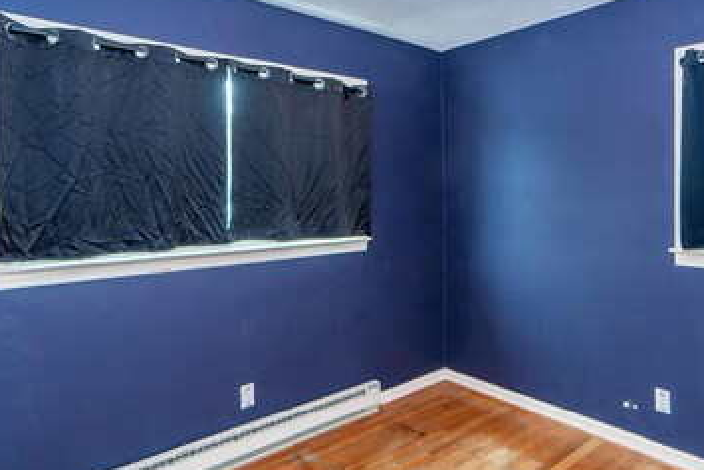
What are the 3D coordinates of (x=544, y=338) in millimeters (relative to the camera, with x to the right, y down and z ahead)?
(1237, 654, 3031)

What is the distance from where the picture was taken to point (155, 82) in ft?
8.17

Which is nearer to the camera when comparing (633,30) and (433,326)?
(633,30)

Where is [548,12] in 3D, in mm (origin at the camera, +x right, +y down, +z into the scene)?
(1181, -1322, 2831)

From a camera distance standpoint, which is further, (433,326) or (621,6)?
(433,326)

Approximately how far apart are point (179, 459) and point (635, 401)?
7.79ft

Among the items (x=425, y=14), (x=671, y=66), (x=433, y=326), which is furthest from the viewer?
(x=433, y=326)

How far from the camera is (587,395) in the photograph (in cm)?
279

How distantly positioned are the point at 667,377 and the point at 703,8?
1.87m

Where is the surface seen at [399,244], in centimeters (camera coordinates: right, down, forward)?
(36, 7, 347)

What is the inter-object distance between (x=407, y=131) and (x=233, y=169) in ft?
4.26

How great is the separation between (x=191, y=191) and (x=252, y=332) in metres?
0.82

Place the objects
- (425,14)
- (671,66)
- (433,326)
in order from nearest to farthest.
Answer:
(671,66)
(425,14)
(433,326)

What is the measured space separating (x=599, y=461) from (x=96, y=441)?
96.1 inches

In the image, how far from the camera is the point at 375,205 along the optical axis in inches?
132

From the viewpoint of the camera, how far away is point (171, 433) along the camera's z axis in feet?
8.55

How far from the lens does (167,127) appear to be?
2.53m

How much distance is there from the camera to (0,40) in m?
2.17

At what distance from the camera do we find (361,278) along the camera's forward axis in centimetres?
328

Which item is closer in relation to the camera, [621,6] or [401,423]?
[621,6]

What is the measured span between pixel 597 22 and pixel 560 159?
0.79 metres

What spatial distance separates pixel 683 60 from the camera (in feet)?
7.43

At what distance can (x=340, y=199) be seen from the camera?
10.2ft
